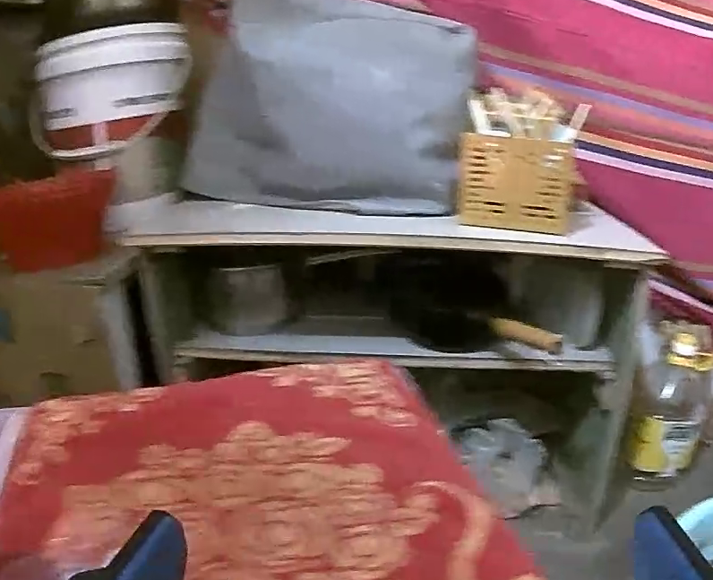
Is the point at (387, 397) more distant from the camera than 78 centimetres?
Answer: Nope
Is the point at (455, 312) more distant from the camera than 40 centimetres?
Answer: Yep
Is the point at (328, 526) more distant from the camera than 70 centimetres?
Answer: Nope
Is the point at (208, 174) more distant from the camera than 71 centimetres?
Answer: Yep
